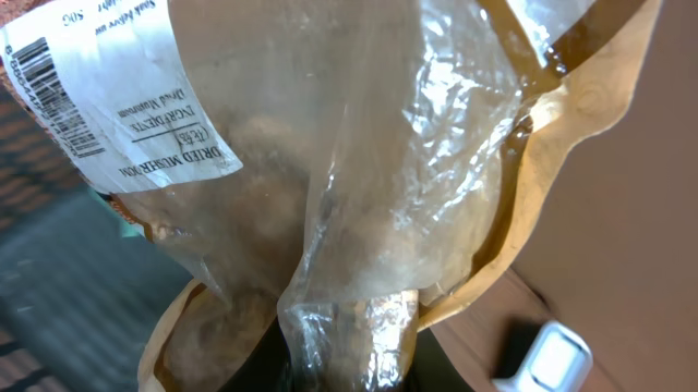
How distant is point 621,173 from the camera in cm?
39.6

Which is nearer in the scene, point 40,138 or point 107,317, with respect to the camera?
point 40,138

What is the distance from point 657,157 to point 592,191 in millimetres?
80

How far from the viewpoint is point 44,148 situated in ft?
1.00

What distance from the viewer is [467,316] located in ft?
1.88

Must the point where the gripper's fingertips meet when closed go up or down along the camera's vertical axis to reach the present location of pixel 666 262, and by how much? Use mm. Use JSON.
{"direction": "down", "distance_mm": 48}

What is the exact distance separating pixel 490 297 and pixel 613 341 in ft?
0.71

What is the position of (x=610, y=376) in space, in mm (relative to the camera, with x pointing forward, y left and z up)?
(657, -487, -337)

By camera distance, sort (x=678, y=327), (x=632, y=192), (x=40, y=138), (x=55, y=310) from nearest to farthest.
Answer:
(x=40, y=138), (x=55, y=310), (x=632, y=192), (x=678, y=327)

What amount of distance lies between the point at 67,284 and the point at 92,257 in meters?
0.03

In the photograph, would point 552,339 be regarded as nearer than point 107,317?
No

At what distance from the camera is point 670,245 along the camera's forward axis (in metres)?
0.42

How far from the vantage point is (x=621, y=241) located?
1.490 feet

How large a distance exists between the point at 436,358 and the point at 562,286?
63.2cm

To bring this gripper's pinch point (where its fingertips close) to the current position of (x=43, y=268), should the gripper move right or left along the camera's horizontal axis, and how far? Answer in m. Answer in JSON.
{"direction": "left", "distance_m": 0.310}

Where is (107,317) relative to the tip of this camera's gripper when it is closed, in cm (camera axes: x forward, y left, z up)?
(27.2, 25.3, -9.3)

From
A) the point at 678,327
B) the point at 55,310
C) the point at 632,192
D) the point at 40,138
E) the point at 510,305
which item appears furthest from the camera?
the point at 510,305

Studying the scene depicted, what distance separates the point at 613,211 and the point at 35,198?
64.1cm

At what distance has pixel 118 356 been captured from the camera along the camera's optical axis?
36.5 cm

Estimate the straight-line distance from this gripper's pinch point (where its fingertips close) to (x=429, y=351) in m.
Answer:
0.03

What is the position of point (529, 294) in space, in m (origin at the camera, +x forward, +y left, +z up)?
(0.633, -0.322, -0.176)

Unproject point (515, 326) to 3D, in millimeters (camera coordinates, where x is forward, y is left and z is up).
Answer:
(604, -283, -222)

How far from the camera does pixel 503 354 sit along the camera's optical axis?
56.5 cm

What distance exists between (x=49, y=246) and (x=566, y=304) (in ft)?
2.42

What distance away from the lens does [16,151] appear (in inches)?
11.30

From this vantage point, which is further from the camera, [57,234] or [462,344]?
[462,344]

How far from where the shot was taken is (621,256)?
1.539 feet
